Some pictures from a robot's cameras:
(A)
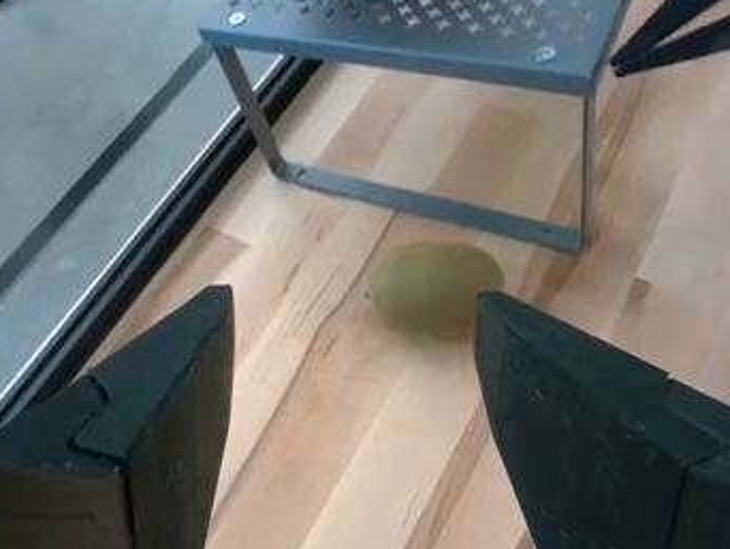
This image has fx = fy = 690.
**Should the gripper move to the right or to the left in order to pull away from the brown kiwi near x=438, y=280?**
left

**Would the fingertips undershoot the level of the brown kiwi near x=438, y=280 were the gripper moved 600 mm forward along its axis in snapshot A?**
No.

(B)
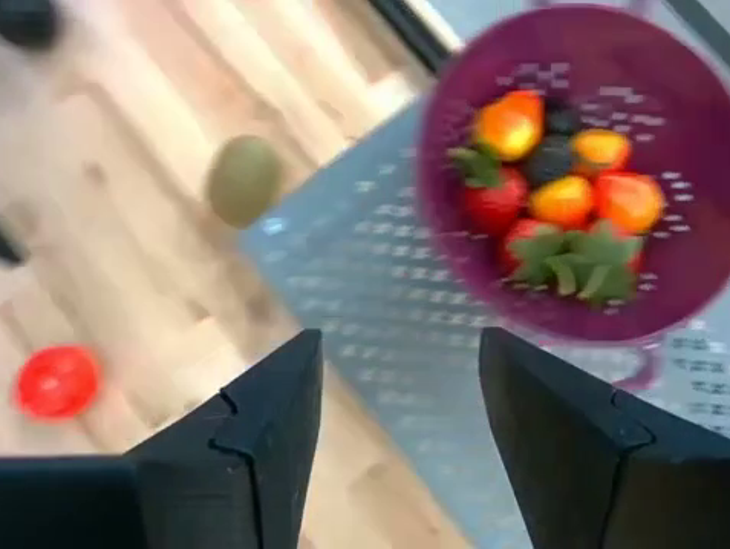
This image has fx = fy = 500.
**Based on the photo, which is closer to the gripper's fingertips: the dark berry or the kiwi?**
dark berry

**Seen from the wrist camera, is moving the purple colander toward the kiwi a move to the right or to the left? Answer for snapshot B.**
left

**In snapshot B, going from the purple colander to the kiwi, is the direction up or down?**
down

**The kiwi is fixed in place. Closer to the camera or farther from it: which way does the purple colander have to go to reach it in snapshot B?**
farther

